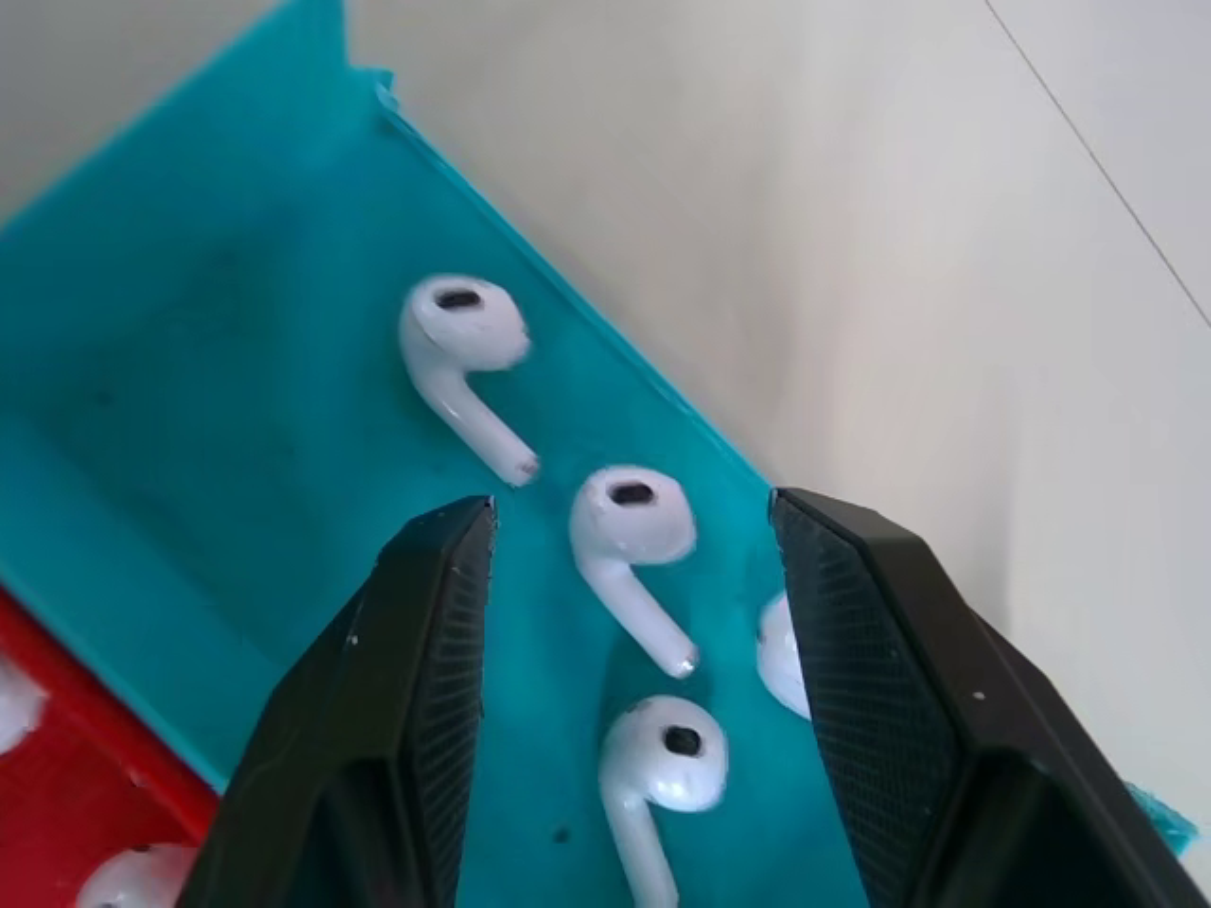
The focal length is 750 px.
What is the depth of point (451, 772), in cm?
7.3
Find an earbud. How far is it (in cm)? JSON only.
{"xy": [666, 748], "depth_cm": 10.0}
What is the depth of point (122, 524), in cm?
9.9
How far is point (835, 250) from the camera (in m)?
0.14
